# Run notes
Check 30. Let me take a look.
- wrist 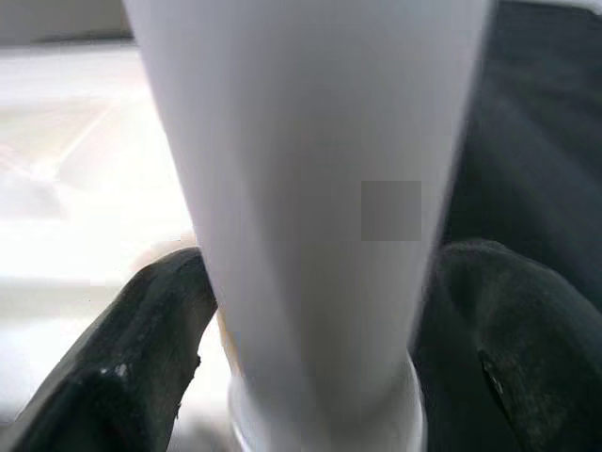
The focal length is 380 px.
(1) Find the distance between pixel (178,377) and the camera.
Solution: Somewhere near 0.083 meters.
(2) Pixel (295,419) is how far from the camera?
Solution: I'd say 0.074 meters.
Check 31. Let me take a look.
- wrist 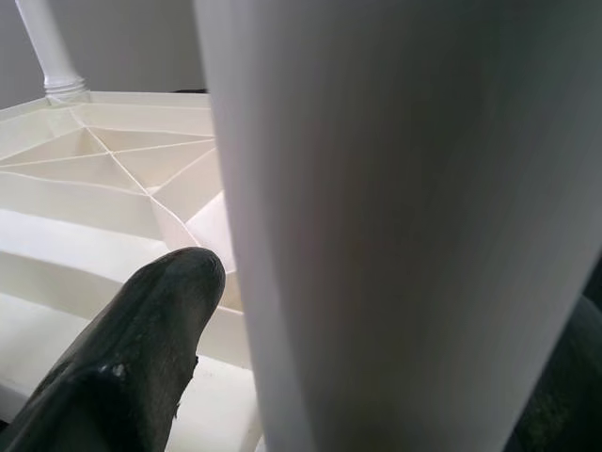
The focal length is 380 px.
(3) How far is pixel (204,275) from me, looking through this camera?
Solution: Close to 0.084 meters.
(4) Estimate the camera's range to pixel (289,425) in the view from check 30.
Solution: I'd say 0.075 meters.
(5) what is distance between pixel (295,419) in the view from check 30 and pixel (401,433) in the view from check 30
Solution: Looks like 0.026 meters.
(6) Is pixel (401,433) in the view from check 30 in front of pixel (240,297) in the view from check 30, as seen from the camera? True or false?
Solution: false
